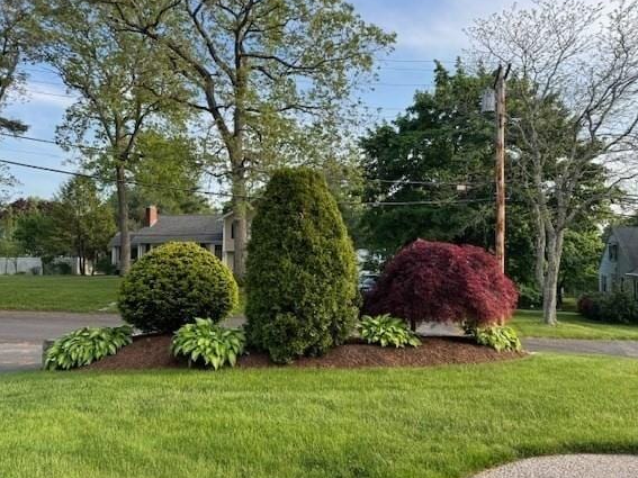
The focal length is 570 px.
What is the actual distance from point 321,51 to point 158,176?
8598 millimetres

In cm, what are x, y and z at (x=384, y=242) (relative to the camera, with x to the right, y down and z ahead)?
(320, 17, 2817)

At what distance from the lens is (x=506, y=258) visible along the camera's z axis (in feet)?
91.0

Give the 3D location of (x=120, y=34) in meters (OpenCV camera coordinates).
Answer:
(-7.91, -8.18, 22.58)

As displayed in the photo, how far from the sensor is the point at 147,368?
22.6ft

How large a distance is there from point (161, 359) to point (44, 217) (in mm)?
48714

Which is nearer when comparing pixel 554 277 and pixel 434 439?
pixel 434 439

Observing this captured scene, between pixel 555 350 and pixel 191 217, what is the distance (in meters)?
38.8

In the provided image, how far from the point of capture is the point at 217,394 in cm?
550

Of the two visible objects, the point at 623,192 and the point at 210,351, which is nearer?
the point at 210,351

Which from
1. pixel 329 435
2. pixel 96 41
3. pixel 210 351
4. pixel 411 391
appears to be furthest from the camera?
pixel 96 41

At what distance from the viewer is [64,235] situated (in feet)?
158

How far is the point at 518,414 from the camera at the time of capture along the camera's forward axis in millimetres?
4868

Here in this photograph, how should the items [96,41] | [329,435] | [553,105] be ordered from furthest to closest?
[96,41] > [553,105] > [329,435]

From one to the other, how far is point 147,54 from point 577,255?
22.5 meters

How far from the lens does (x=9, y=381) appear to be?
660 cm

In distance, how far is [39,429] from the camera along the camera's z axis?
14.3 ft

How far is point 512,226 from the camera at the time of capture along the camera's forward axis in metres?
26.2

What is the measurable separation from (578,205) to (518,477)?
61.0ft

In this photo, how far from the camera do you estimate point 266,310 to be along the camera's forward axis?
6.84 m

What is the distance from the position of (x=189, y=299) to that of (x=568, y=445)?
5.39 m

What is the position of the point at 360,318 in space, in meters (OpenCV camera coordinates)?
(0.56, 1.08, 7.75)

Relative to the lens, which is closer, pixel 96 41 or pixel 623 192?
pixel 623 192
